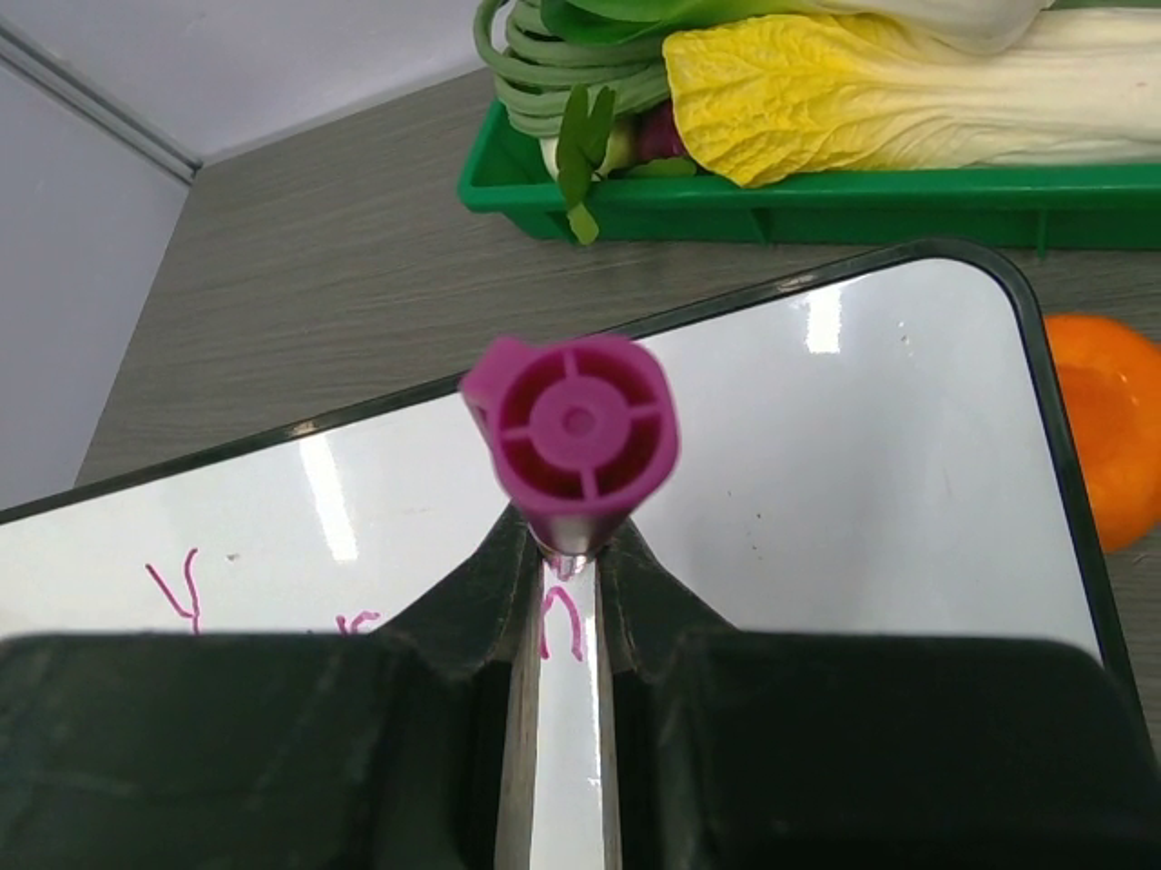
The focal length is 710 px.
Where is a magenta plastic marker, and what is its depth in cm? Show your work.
Position in the image: (574, 415)
Edges: (495, 467), (669, 393)
Size in pixels = sqrt((669 - 495)^2 + (467 - 393)^2) = 189 px
Physical size: about 1.6 cm
Distance from the camera = focal length * physical size / size in pixels = 710 * 1.6 / 189 = 6.0 cm
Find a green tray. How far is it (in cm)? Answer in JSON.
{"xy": [1074, 207], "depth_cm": 25.8}
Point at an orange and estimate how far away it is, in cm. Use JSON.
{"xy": [1107, 363], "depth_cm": 23.2}
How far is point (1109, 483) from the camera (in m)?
0.224
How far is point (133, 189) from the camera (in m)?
0.760
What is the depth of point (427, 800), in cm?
4.5
